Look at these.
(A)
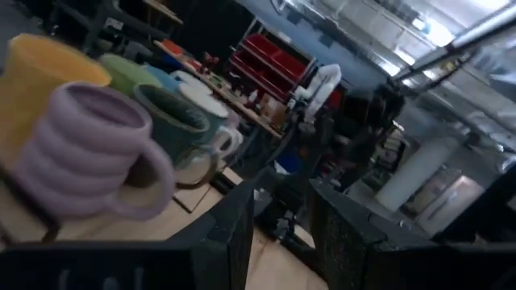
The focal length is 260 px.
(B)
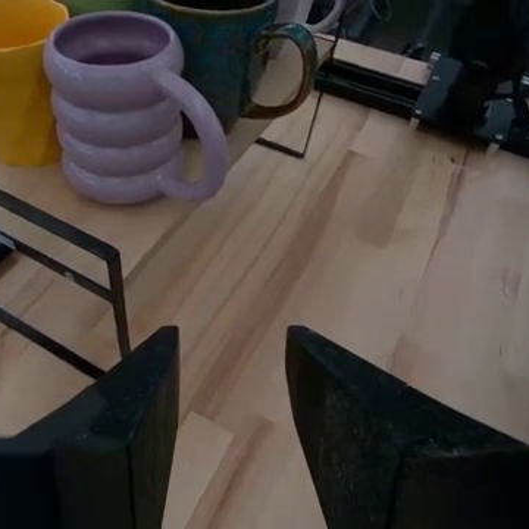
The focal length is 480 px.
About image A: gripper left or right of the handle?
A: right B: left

A: right

